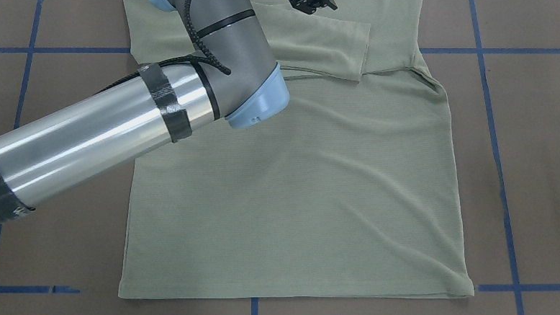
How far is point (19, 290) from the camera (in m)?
0.756
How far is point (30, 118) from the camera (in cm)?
85.0
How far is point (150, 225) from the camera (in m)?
0.787
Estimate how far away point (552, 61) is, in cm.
89.7
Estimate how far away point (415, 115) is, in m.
0.854
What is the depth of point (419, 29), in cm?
90.7
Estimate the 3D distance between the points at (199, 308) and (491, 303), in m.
0.437
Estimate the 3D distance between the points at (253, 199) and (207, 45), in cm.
35.8
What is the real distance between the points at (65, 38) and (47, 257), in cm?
37.8
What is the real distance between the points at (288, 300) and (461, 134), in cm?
39.4
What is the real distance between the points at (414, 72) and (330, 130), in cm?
18.2
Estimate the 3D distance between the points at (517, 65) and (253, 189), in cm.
51.9
